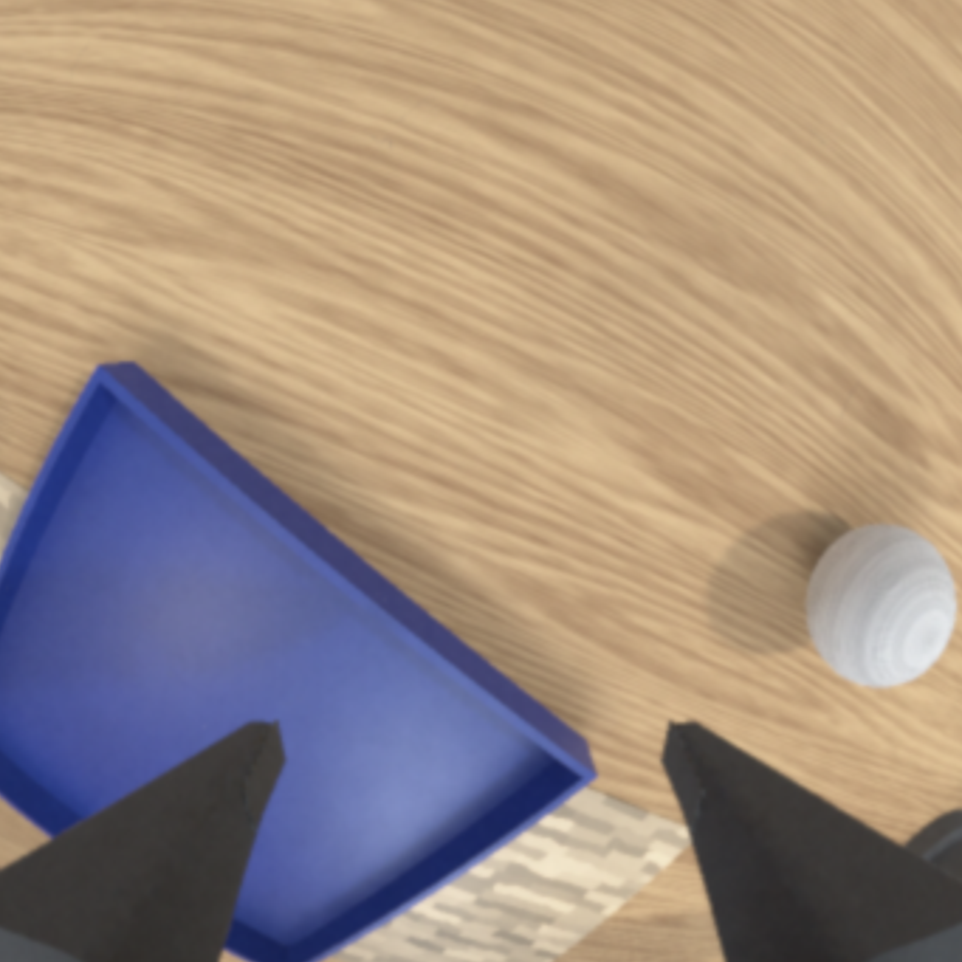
**How far is point (757, 323) from the tool's pointing line, up or down, in the wrist camera image?
A) 11 cm down B) 11 cm up**
B)

**which way to nudge the arm for the tray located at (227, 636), left or right
A) right B) left**
B)

**how far do the fingers have to go forward to get to the ball
A) 6 cm B) 31 cm C) 18 cm D) 11 cm**
A)

**What direction, left or right, puts the gripper in line with the ball?
A) left B) right**
B)

**Say the move that gets the fingers lined up with point (867, 565).
A) 15 cm to the right, 2 cm up B) 15 cm to the left, 2 cm up**
A)

